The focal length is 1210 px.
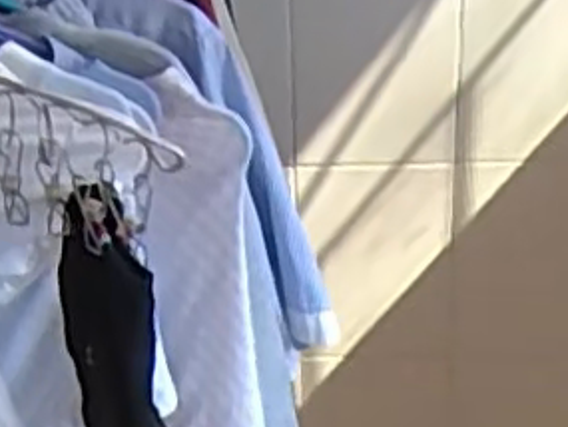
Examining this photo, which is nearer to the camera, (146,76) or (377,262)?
(146,76)

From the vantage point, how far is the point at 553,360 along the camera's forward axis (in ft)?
5.343

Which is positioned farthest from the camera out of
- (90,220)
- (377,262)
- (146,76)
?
(377,262)

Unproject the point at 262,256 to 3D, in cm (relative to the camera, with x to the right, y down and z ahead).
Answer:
(-1.4, 2.8, 77.8)

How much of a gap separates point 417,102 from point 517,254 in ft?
0.781

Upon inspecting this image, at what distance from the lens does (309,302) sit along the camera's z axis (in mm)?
818

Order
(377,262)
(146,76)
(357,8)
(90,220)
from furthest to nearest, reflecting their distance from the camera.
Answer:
(377,262), (357,8), (146,76), (90,220)

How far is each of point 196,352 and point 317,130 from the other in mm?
744

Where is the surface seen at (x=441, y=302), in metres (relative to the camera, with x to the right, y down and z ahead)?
(0.200, 0.113, 1.568)

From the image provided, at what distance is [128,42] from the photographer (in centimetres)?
70.7

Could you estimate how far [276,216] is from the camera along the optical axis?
80.3 cm

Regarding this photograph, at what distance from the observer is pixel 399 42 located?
143.7 cm

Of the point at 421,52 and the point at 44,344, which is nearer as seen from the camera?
the point at 44,344

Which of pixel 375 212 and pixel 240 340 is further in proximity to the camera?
pixel 375 212

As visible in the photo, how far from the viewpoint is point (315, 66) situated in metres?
1.451

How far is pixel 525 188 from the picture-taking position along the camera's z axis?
150.6cm

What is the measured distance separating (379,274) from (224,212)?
0.853 meters

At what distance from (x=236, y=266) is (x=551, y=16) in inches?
31.28

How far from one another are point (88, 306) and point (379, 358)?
102.1 cm

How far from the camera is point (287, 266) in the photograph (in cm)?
81.0

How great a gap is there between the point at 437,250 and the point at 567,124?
0.220 metres

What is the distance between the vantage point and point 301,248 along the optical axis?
814 mm

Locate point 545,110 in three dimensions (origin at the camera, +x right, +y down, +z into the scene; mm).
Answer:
(306, -121, 1454)
